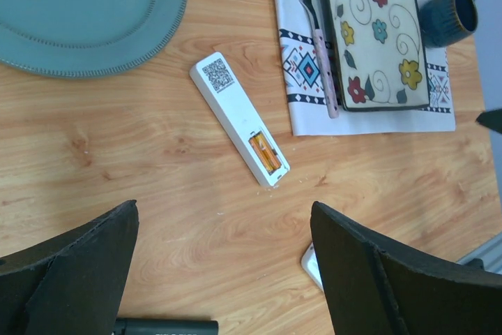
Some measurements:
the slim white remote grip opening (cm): 4
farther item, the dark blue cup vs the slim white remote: dark blue cup
